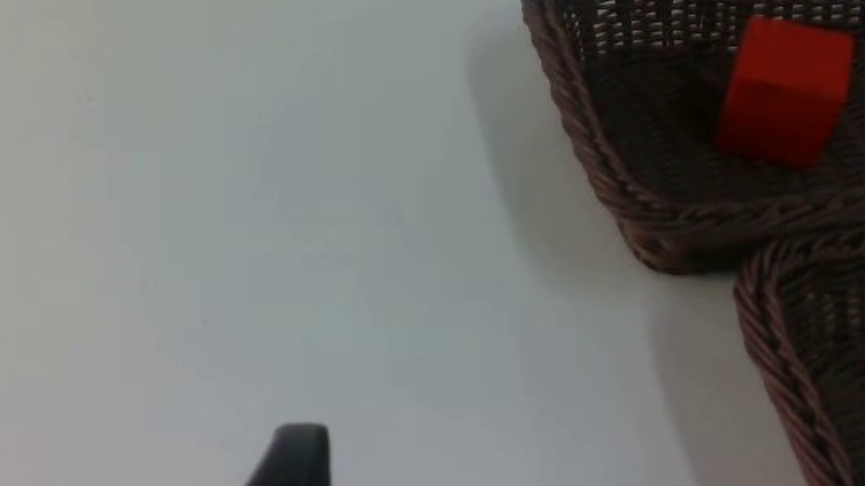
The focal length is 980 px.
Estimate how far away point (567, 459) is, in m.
0.415
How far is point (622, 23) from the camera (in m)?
0.539
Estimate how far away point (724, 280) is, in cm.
47.2
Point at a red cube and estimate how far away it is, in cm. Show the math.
Location: (785, 87)
Opposite edges: (771, 162), (802, 25)
Apparent span = sqrt((802 - 771)**2 + (162 - 25)**2) = 140 px
Actual span ~ 6.7 cm
Depth = focal length * actual span / apparent span = 980 * 6.7 / 140 = 46.9 cm
